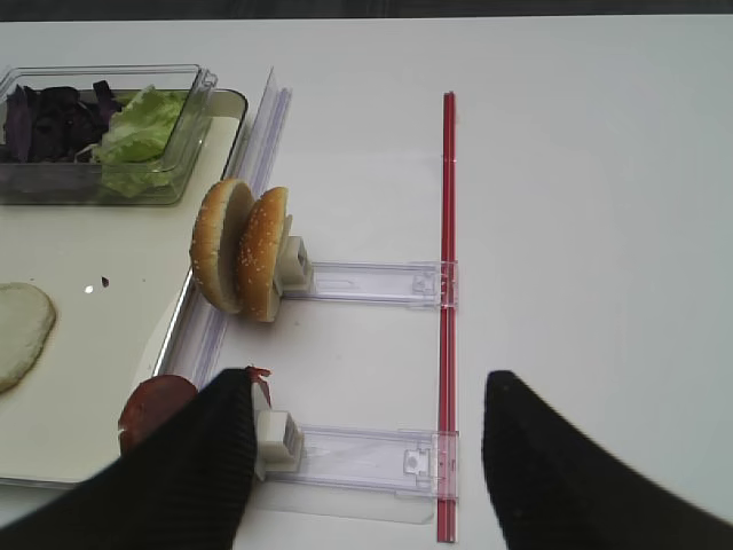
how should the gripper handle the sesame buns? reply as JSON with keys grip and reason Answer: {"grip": "light, even squeeze", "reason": "buns look soft and could get crushed"}
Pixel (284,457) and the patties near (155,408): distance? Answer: around 23.0 centimeters
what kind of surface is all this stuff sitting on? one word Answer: Table
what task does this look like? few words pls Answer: Assembling a burger
